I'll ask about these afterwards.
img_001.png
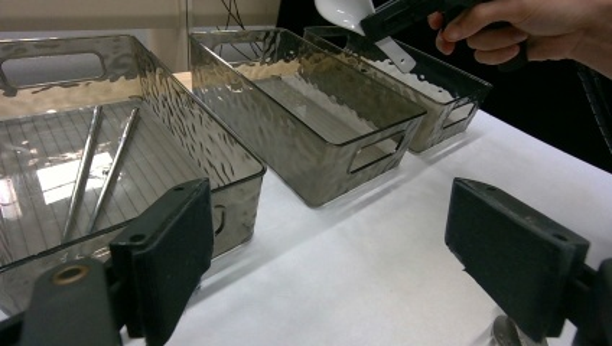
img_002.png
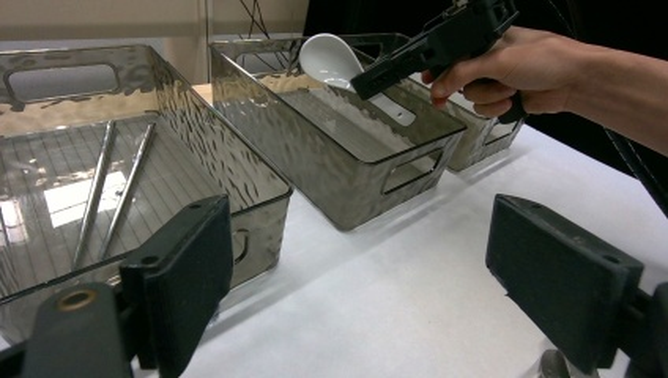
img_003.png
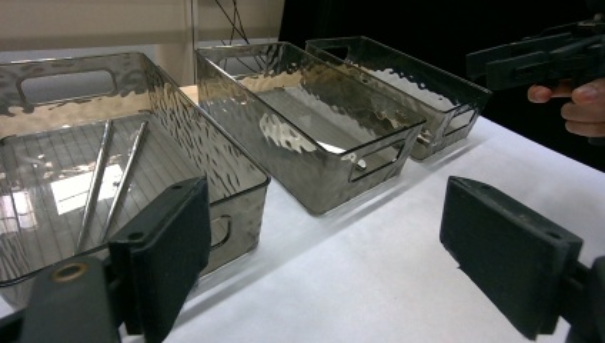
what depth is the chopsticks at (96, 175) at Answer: 29.5 cm from the camera.
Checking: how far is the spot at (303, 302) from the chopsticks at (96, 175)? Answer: That's roughly 22.8 cm.
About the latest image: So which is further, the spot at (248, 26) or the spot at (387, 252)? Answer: The farther one is the spot at (248, 26).
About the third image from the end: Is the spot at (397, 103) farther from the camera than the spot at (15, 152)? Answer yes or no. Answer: Yes
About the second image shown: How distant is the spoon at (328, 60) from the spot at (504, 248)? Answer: Estimated: 25.9 cm.
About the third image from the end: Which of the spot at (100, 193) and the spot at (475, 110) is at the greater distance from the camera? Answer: The spot at (475, 110).
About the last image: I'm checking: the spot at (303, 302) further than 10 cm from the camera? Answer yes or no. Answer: Yes
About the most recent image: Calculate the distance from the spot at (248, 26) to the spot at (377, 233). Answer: Around 153.4 cm, point to point.
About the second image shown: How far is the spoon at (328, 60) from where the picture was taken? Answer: Looks like 30.5 cm.
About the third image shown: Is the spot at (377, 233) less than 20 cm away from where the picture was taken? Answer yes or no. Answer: No
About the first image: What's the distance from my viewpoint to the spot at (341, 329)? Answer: I'd say 21.8 cm.
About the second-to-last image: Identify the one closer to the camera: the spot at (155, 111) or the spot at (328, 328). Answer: Looks like the spot at (328, 328).
